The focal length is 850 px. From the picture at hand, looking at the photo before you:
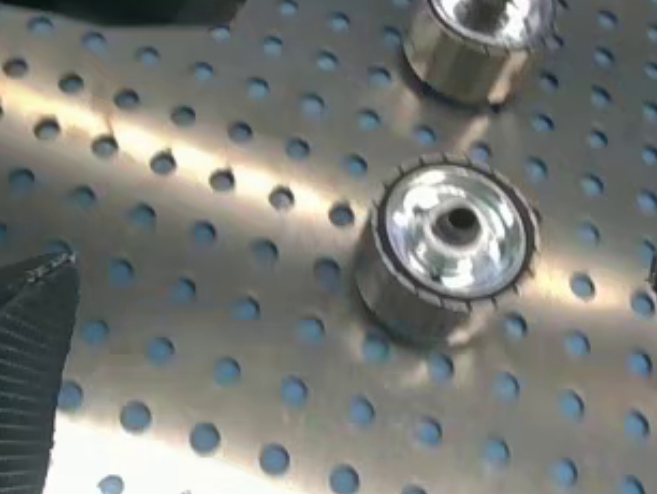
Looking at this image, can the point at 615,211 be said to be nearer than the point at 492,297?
No

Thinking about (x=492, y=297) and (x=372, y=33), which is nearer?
(x=492, y=297)

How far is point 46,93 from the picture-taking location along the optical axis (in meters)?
0.257

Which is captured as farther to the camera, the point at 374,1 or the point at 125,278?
the point at 374,1

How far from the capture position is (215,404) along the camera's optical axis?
8.99 inches

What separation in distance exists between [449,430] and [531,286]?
5.3 centimetres

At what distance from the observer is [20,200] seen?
242 millimetres

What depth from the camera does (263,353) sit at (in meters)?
0.236

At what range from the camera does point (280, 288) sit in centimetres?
24.5

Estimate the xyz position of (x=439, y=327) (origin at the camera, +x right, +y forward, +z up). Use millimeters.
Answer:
(30, 236, -22)

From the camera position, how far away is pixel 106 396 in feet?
0.734

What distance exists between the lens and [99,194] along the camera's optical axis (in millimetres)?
248

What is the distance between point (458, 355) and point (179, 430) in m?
0.081

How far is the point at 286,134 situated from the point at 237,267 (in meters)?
0.049

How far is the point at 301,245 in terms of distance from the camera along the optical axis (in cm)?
25.2

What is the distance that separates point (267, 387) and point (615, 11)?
195 mm

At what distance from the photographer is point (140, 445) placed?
0.220m

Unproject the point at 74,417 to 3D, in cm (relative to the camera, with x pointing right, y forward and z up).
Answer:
(-6.6, 22.0, -4.4)

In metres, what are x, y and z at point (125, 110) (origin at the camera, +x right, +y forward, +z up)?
(-0.064, 0.260, 0.043)

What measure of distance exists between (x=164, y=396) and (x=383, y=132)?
0.109 meters

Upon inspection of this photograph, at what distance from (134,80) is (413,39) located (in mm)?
93
